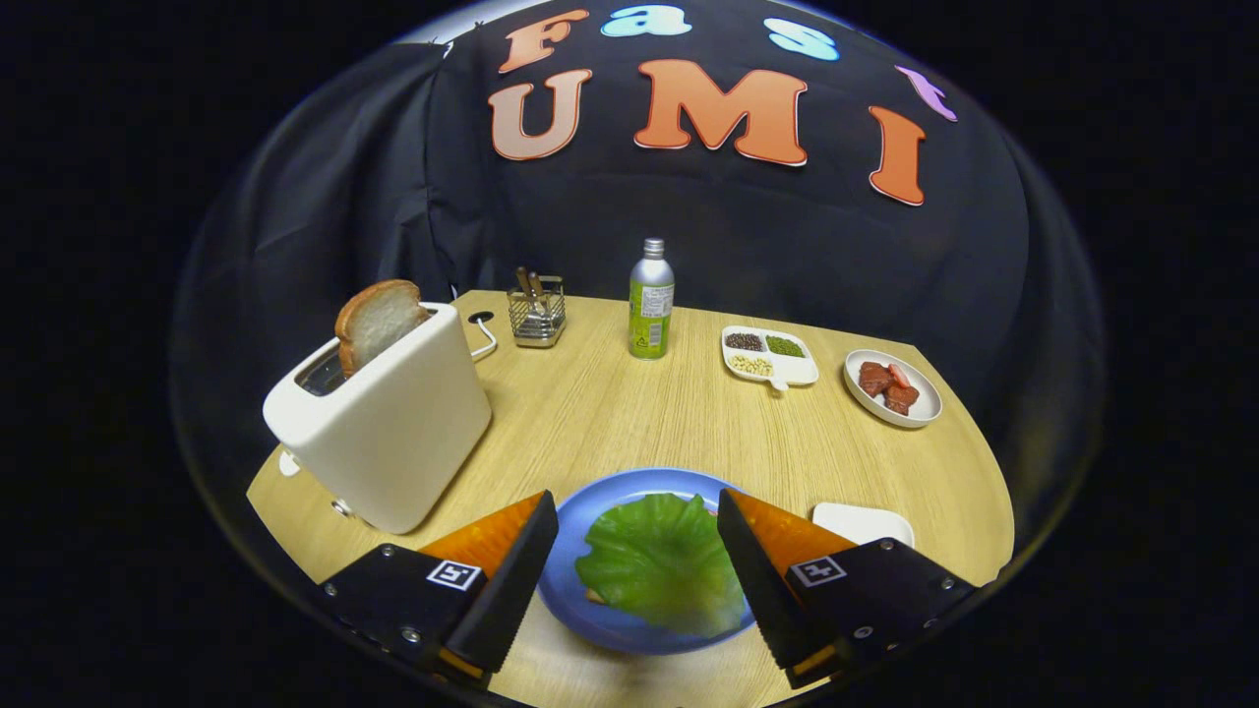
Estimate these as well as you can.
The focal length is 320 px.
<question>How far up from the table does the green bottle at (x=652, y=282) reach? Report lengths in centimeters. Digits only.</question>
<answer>19.5</answer>
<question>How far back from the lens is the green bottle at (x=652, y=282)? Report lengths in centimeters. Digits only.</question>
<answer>43.4</answer>
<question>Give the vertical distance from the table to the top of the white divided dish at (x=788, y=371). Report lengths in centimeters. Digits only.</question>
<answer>1.9</answer>
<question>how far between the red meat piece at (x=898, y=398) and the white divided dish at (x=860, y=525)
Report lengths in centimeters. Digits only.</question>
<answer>28.7</answer>
